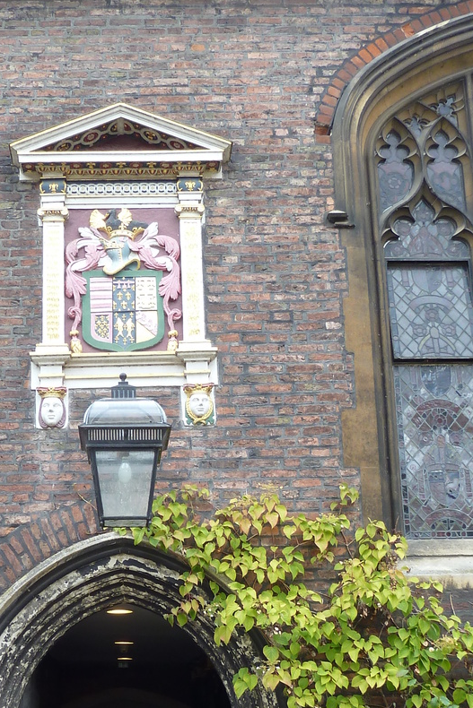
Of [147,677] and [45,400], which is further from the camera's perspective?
[147,677]

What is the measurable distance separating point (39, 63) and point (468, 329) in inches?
138

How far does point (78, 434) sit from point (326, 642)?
199 cm

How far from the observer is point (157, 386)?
5.88 meters

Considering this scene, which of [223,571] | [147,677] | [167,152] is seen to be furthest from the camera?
[147,677]

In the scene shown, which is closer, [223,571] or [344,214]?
[223,571]

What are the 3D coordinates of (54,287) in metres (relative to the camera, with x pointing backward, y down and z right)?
(-5.99, -0.43, -1.19)

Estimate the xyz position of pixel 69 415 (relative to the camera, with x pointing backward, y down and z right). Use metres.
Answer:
(-5.74, 0.39, -1.06)

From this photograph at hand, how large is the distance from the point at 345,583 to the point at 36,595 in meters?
1.89

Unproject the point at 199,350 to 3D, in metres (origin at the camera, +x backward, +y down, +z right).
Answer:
(-5.87, -0.01, -0.24)

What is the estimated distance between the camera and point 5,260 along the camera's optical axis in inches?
240

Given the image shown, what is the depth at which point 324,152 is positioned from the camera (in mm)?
6570

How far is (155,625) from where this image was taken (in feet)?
27.3

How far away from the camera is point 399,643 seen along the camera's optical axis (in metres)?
5.25

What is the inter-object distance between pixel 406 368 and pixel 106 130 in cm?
259

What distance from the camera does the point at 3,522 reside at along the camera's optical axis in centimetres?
547

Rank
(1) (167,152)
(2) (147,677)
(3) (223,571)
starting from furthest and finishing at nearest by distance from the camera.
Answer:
(2) (147,677), (1) (167,152), (3) (223,571)

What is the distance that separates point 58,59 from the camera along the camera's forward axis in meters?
6.63

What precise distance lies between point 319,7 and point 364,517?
3639 millimetres

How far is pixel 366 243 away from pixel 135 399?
2.33 meters

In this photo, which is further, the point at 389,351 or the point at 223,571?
the point at 389,351

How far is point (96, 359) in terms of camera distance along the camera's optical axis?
585 cm

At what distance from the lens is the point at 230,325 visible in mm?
6074
